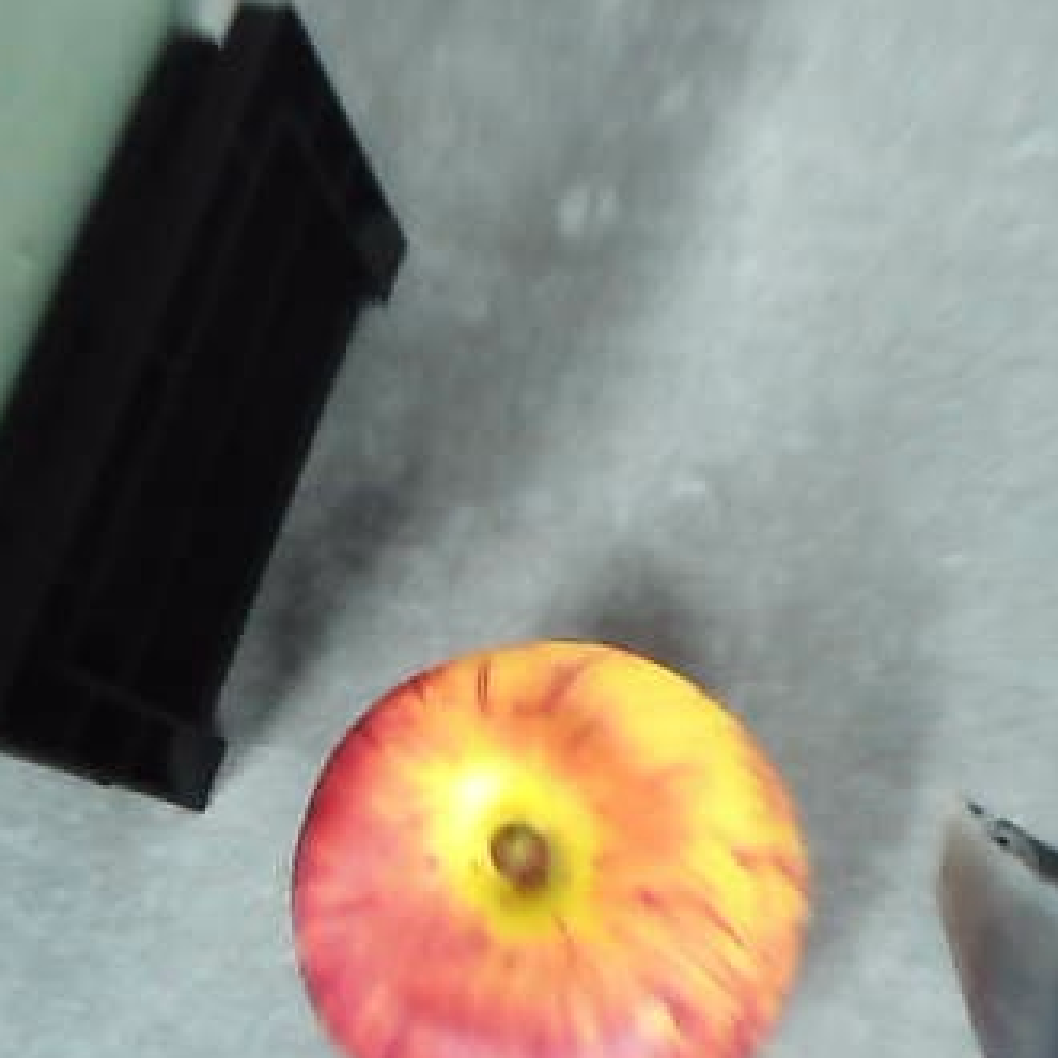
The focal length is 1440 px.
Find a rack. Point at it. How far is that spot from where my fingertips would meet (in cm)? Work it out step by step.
Where the fingertips would meet: at (473, 832), depth ≈ 13.4 cm
Rack: at (168, 415), depth ≈ 21.8 cm
Forward = object depth − fingertip depth = 21.8 − 13.4 = 8.4 cm
Right of the fingertips ≈ -4.6 cm
Down from the fingertips ≈ -4.7 cm
Straight-line distance = √(forward² + right² + down²) = √(8.4² + (-4.6)² + (-4.7)²) = 10.7 cm
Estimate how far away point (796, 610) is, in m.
0.254
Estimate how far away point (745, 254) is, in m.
0.276
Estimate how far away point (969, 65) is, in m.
0.279
